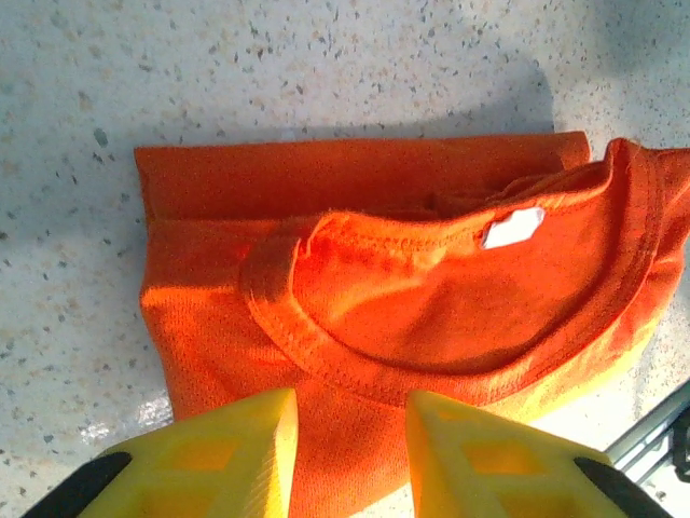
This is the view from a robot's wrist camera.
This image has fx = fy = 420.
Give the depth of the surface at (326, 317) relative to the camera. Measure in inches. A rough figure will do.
6 inches.
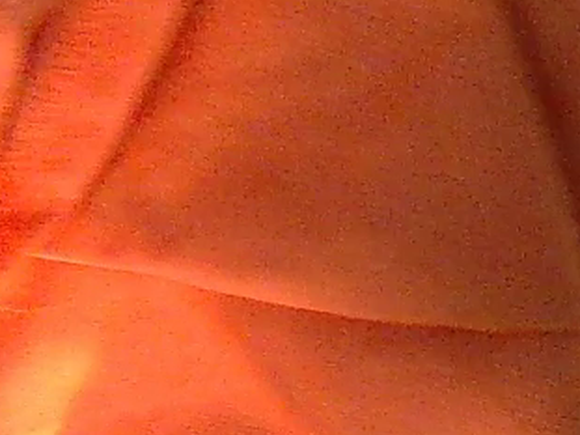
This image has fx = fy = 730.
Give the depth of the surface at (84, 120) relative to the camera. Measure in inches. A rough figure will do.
6 inches.
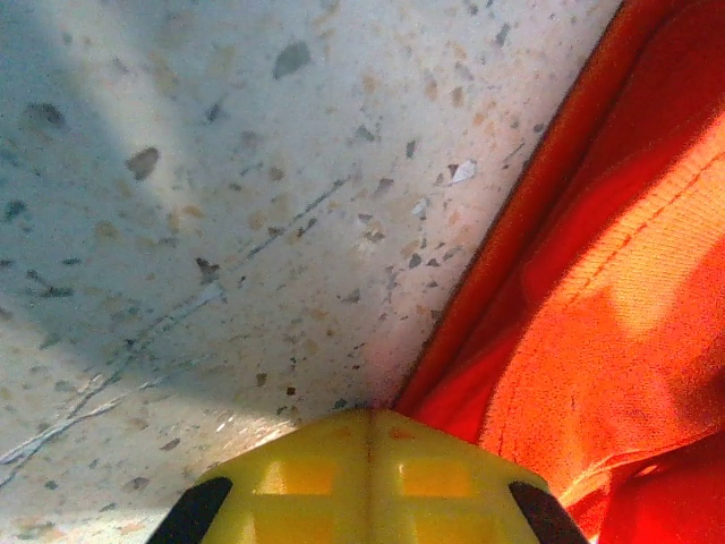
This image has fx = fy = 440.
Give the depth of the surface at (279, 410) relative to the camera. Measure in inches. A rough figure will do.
3 inches.
